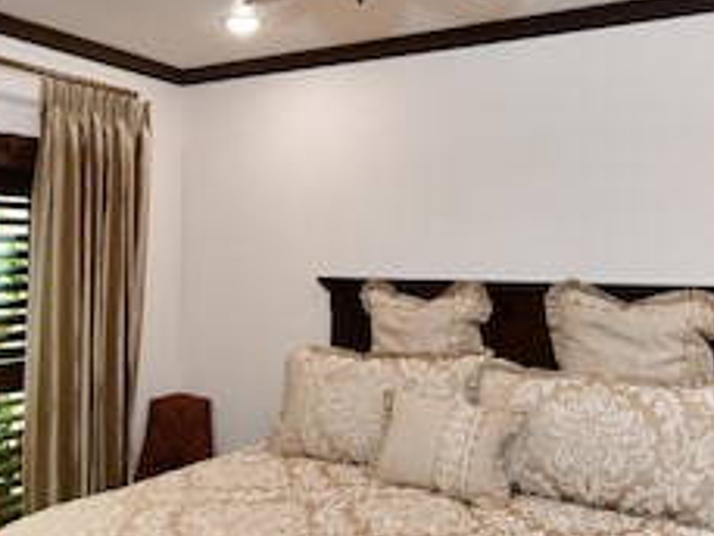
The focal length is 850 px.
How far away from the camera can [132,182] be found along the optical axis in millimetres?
3850

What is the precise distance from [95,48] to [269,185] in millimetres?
1022

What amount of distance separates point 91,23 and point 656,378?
2579 millimetres

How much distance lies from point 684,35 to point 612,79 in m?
0.28

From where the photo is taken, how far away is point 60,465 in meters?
3.46

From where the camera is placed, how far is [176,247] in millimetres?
4353

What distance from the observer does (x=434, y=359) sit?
3.13 meters

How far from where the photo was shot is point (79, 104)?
3.58 m

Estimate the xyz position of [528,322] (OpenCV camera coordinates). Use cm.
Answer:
(65, 21, 337)

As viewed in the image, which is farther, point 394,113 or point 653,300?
point 394,113

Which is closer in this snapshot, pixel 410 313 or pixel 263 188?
pixel 410 313

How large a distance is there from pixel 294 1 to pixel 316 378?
1442mm

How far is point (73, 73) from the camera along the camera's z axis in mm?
3735

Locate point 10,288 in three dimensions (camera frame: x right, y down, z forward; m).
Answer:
(-1.46, 0.08, 3.46)

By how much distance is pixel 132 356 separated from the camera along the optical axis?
3860mm

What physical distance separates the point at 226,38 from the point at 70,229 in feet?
3.53

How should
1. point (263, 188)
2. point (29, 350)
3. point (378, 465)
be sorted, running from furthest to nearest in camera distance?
point (263, 188) > point (29, 350) > point (378, 465)

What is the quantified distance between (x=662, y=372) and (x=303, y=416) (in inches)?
49.1

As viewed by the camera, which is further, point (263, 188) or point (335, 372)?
point (263, 188)

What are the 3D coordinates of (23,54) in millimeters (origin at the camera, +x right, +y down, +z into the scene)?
(-1422, -904, 3495)

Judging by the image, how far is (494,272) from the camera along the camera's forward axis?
3502 millimetres

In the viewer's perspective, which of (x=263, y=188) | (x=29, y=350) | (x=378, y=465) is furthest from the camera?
(x=263, y=188)

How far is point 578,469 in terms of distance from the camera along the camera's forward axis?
2.59 metres
